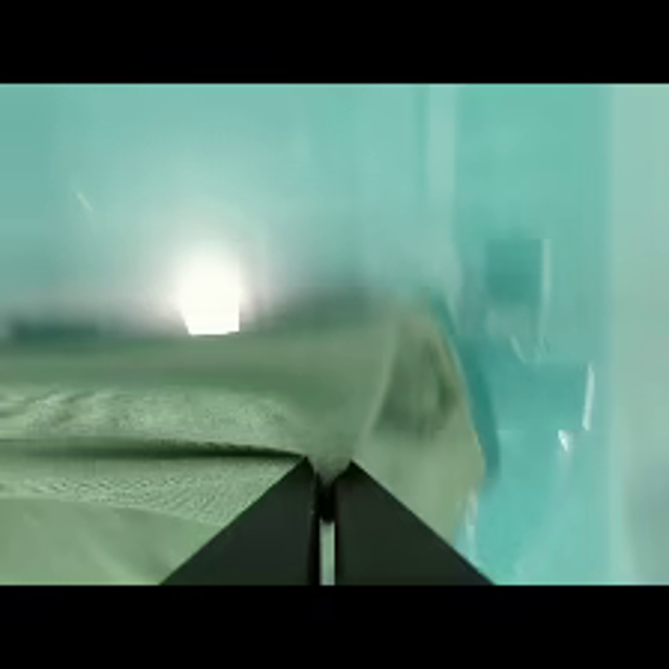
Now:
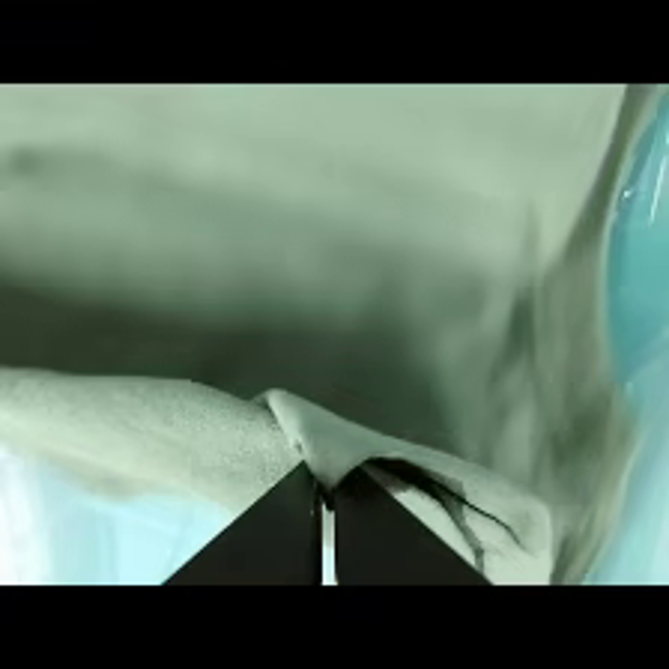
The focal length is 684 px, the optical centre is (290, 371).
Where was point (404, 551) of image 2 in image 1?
on the gripper
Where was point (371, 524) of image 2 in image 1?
on the gripper
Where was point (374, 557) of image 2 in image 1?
on the gripper
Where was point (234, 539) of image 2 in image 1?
on the gripper
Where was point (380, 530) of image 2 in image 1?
on the gripper
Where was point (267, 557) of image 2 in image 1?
on the gripper
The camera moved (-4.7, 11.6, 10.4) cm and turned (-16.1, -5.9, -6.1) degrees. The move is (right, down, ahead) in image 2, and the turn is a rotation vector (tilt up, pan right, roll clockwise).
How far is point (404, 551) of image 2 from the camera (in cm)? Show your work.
In image 1: it moves with the camera, so can't triangulate
Depth: about 11.4 cm
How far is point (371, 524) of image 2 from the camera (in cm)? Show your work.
In image 1: it moves with the camera, so can't triangulate
Depth: about 12.4 cm
